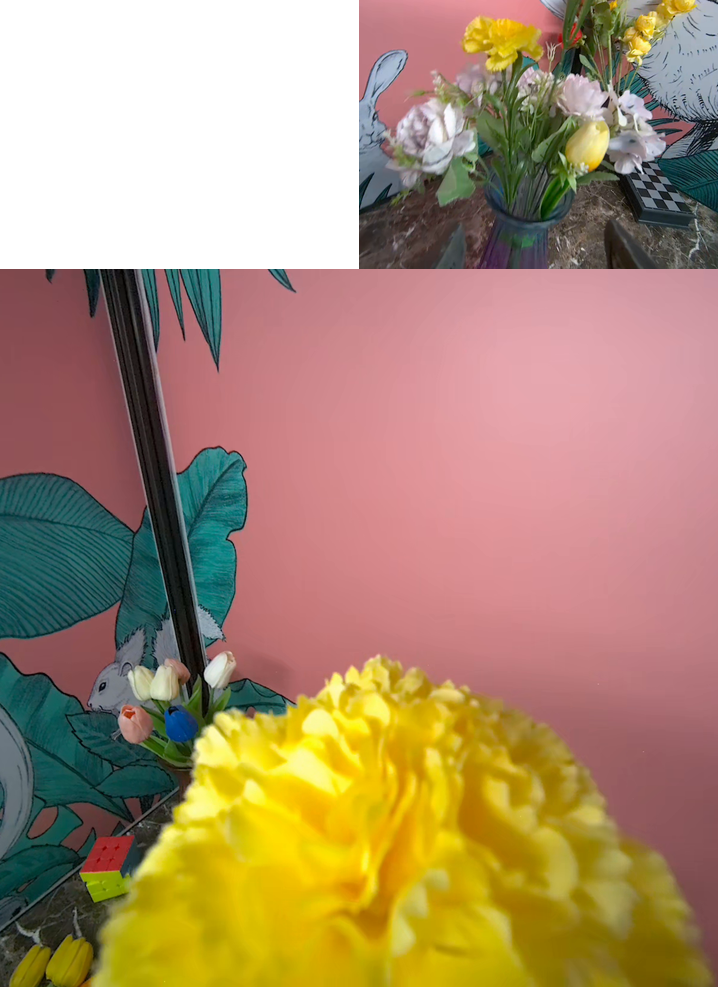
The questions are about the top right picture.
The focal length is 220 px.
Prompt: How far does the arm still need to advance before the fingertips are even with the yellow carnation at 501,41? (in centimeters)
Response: about 11.4 centimeters

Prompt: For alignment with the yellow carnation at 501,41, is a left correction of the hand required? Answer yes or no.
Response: yes

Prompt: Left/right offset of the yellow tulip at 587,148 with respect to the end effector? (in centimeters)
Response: 4.5 centimeters right

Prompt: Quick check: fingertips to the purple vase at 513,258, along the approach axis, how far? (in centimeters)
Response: about 8.6 centimeters

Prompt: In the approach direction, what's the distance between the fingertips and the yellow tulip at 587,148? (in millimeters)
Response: about 85 millimeters

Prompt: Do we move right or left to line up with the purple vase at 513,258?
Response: left

